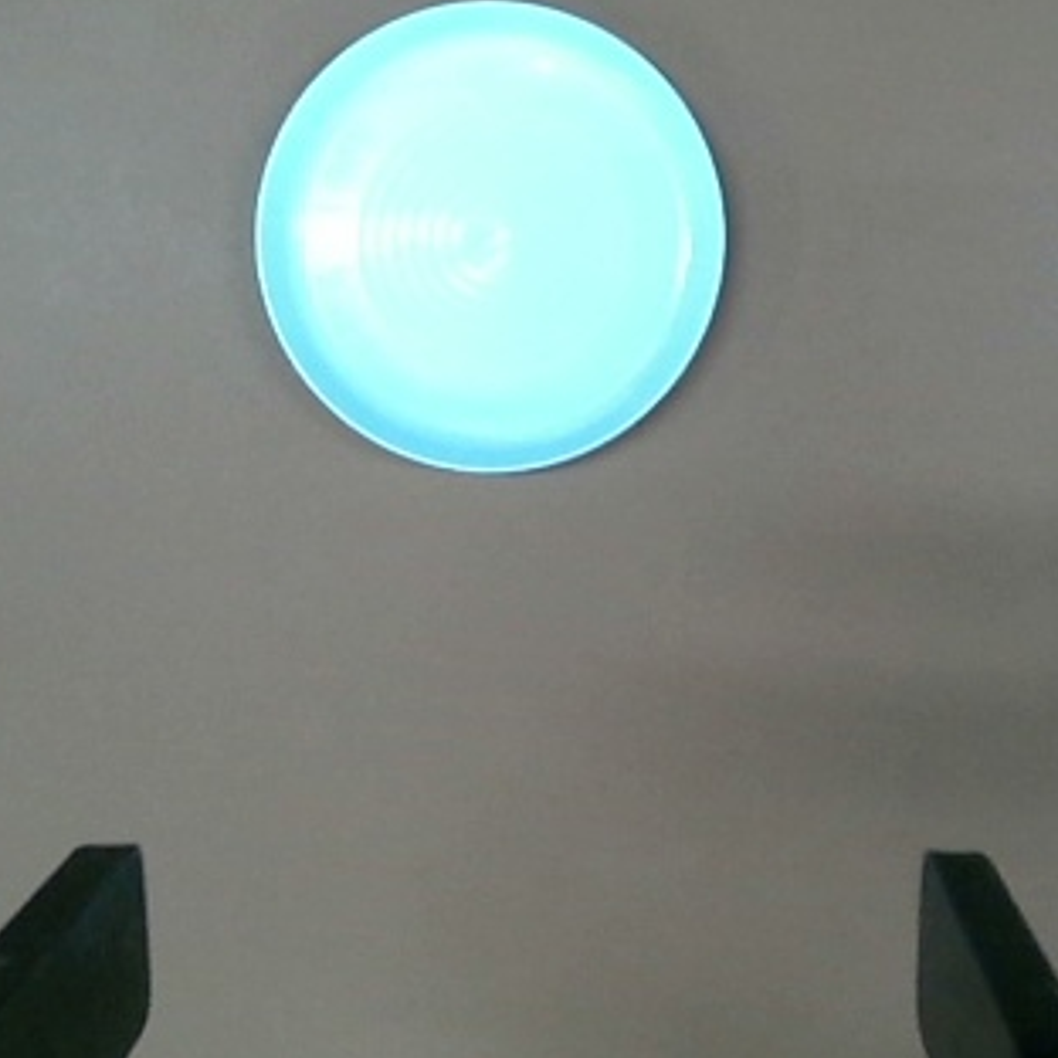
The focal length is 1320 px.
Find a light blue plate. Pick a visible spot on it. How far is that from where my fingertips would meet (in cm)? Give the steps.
Where the fingertips would meet: pixel (532, 925), depth: about 16.4 cm
Light blue plate: pixel (486, 201), depth: about 52.7 cm
Forward = object depth - fingertip depth = 52.7 - 16.4 = 36.3 cm
Right of the fingertips: about -4.1 cm
Down from the fingertips: about -15.3 cm
Straight-line distance = sqrt(forward^2 + right^2 + down^2) = sqrt(36.3^2 + (-4.1)^2 + (-15.3)^2) = 39.6 cm
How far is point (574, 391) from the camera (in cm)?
53.4
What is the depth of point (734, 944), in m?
0.557
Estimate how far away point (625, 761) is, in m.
0.552
